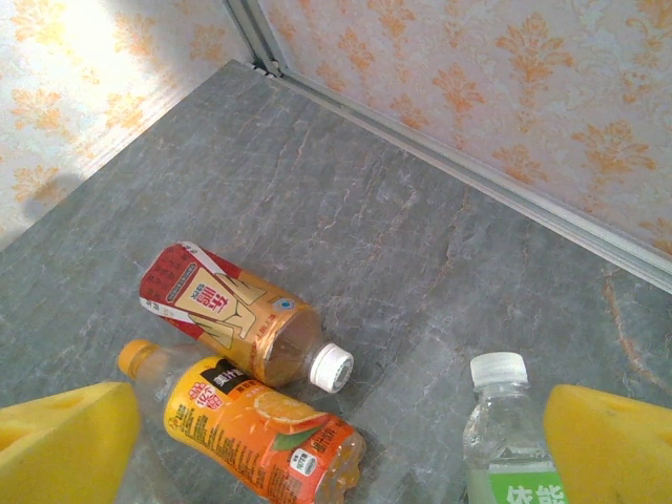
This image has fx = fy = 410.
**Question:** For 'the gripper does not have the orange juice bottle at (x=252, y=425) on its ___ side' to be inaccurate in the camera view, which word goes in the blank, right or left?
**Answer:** Left

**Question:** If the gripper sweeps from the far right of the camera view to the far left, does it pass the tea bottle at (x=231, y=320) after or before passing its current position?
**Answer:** After

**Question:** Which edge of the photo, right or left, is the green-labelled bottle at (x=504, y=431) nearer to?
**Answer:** Right

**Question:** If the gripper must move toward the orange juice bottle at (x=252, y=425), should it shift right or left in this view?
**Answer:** Left

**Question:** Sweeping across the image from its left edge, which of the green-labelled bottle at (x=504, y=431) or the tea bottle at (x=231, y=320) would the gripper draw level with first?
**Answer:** The tea bottle

